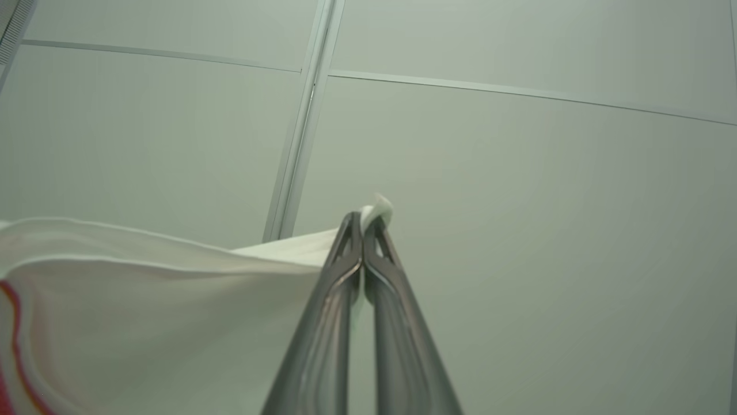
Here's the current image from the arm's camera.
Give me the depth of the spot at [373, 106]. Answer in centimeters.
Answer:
73 centimeters.
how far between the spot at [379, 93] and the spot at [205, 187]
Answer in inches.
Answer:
Roughly 20 inches.
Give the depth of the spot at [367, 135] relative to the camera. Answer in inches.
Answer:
28 inches or so.
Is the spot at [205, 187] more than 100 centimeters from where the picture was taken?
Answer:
No
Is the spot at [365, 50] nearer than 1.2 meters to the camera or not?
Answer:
Yes
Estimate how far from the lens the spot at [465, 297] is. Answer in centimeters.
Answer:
I'd say 64 centimeters.
